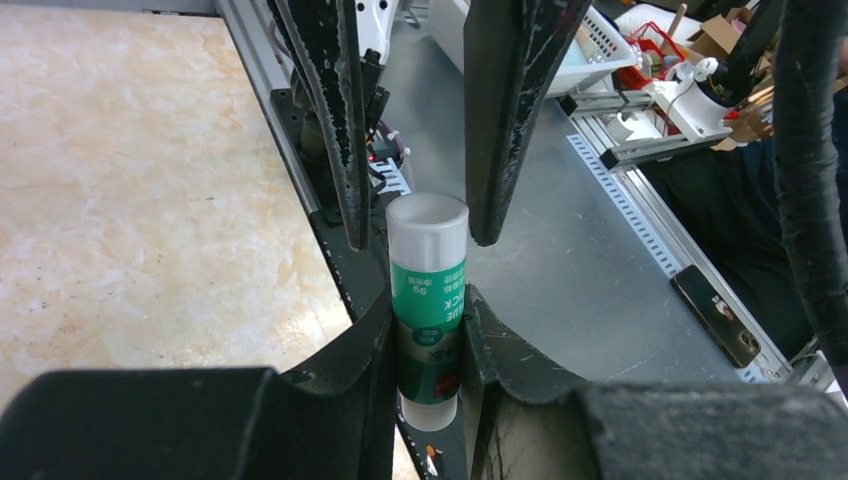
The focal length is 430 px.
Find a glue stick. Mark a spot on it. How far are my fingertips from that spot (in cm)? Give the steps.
Where the fingertips would meet: pixel (430, 296), depth ≈ 14.9 cm
Glue stick: pixel (425, 215), depth ≈ 10.0 cm
Ahead = object depth - fingertip depth = 10.0 - 14.9 = -4.9 cm
Right of the fingertips ≈ -0.1 cm
Down from the fingertips ≈ -2.5 cm
Straight-line distance = √(ahead² + right² + down²) = √((-4.9)² + (-0.1)² + (-2.5)²) = 5.5 cm
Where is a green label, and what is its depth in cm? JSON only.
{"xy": [428, 294], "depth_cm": 10.4}
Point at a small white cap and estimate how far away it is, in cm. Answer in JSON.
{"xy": [428, 417], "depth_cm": 13.1}
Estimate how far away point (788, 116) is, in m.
0.072
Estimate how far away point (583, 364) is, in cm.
50.0
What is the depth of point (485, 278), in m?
0.508
